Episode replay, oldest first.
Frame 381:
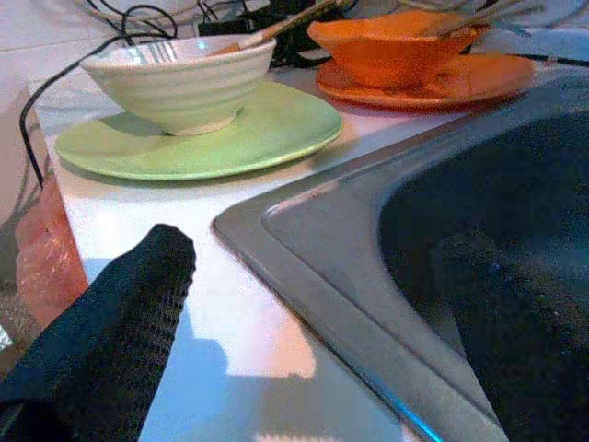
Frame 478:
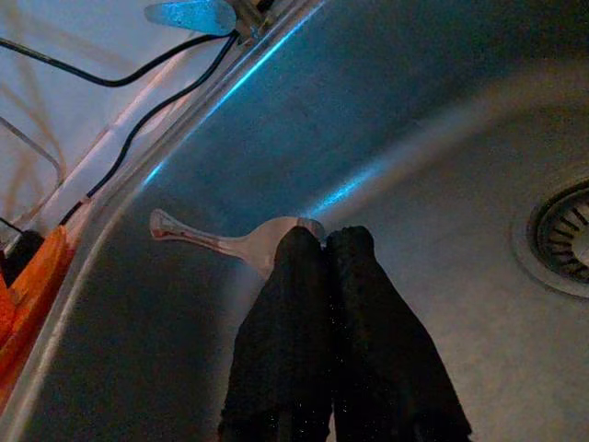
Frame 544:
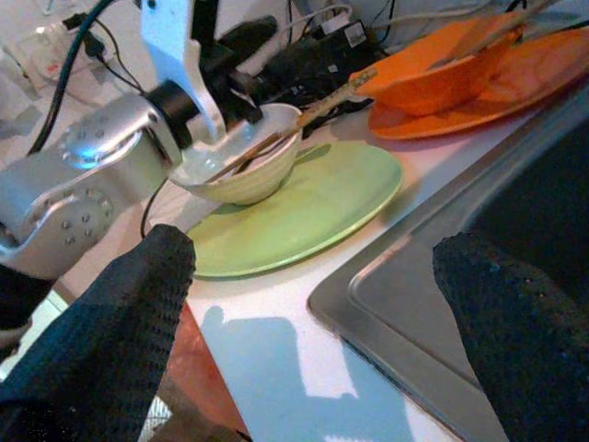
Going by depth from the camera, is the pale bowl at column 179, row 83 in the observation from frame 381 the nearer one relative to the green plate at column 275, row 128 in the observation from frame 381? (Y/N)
Y.
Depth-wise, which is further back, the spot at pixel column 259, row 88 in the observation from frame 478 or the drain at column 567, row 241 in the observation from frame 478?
The spot at pixel column 259, row 88 in the observation from frame 478.
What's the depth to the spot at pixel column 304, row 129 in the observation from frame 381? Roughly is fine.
About 30 cm.
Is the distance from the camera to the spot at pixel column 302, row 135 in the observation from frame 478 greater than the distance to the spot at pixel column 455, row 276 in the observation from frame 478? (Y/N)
Y.
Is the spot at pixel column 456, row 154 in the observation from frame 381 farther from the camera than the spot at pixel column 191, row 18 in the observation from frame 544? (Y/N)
Y.
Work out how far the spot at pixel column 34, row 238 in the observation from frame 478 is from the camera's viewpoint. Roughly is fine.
About 48 cm.
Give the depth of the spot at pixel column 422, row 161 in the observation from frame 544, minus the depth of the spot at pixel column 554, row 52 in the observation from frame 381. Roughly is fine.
-10 cm.
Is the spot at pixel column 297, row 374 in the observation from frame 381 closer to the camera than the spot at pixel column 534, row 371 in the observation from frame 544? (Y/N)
N.
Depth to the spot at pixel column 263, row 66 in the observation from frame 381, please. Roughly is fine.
About 30 cm.
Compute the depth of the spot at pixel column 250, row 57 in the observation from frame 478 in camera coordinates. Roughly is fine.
About 31 cm.
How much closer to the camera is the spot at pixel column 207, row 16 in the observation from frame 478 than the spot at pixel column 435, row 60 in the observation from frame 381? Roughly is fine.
5 cm.
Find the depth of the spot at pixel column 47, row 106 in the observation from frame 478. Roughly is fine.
About 39 cm.
